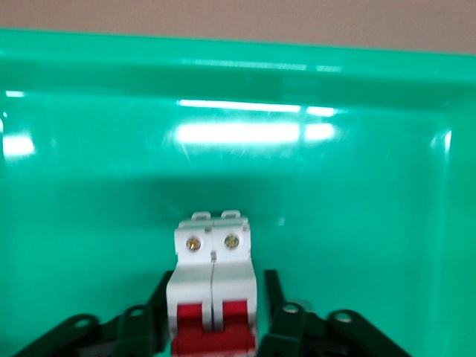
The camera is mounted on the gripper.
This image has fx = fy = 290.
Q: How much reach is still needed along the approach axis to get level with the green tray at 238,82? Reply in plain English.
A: 0.4 in.
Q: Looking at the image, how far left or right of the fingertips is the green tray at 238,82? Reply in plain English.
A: I'd say 0.4 in to the right.
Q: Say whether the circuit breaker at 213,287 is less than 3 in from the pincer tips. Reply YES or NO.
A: YES
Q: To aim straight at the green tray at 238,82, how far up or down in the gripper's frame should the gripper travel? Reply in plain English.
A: Target offset 4.5 in up.
